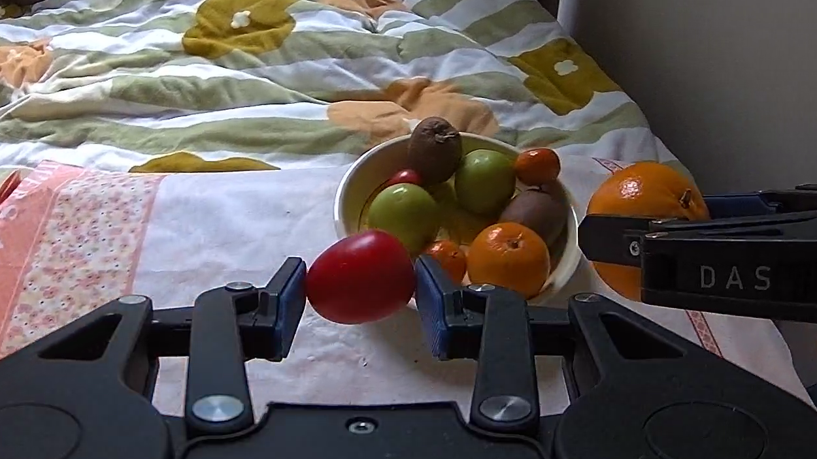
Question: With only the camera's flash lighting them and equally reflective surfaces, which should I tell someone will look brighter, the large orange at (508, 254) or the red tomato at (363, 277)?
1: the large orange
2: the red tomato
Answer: 2: the red tomato

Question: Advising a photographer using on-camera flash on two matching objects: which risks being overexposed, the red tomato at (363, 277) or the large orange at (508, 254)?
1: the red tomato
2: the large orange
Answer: 1: the red tomato

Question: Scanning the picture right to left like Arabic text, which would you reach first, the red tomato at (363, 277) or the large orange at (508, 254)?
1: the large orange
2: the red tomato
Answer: 1: the large orange

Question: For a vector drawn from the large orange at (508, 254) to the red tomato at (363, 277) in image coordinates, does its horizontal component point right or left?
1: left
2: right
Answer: 1: left

